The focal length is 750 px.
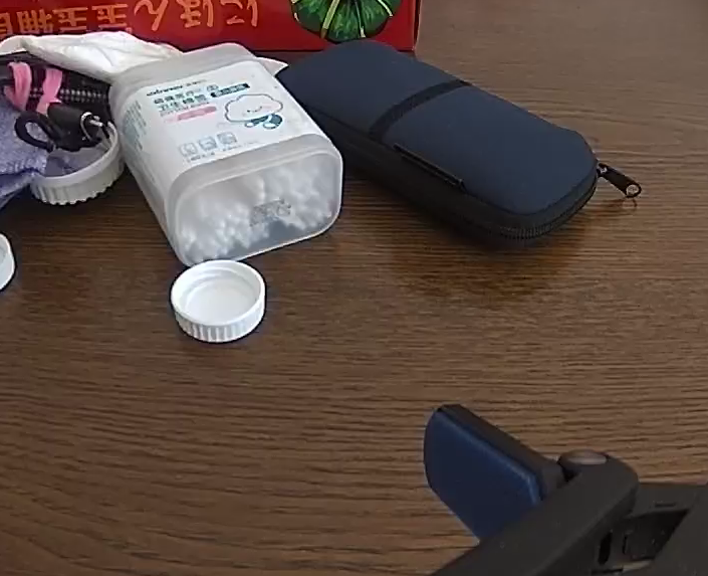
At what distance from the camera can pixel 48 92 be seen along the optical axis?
272mm

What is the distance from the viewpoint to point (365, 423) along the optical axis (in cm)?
21.6

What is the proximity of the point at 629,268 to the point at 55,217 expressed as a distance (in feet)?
0.732

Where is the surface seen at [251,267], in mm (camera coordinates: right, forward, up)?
(-36, 262, 7)

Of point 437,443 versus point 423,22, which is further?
point 423,22

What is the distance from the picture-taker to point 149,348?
0.763 ft

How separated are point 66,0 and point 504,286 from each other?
26.7 cm

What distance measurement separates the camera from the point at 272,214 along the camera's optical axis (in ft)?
0.843

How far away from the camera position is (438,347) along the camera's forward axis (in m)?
0.239

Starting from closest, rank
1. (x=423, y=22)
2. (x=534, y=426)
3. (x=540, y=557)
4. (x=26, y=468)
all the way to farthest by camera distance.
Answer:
(x=540, y=557), (x=26, y=468), (x=534, y=426), (x=423, y=22)

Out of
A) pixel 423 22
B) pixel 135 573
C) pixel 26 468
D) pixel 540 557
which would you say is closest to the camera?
pixel 540 557

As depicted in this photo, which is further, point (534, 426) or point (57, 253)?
point (57, 253)

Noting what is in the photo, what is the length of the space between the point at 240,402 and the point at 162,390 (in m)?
0.025

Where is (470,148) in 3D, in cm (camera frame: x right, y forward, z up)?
(4.4, 26.9, 5.0)

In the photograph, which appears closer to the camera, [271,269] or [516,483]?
[516,483]

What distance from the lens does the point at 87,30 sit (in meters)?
0.366

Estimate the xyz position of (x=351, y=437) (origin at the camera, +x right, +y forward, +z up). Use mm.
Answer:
(0, 212, -43)

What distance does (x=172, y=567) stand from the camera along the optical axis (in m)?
0.179

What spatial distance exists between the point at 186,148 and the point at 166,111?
0.025 meters

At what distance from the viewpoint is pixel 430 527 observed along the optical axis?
0.629 ft

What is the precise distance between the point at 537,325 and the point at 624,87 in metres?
0.189

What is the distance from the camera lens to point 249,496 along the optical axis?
0.643ft

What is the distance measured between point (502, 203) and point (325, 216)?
6.4cm
